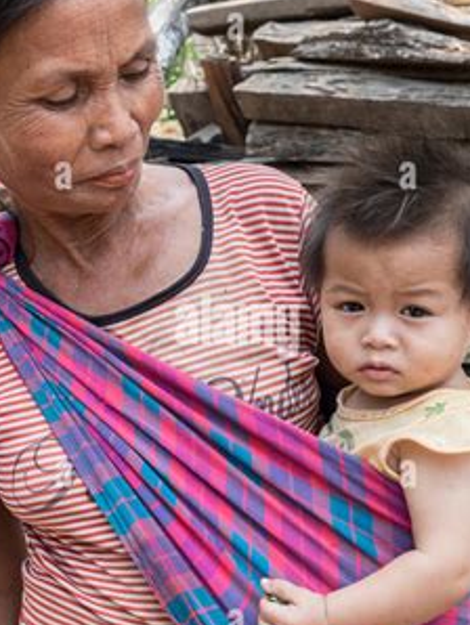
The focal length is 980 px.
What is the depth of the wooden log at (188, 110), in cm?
596.5
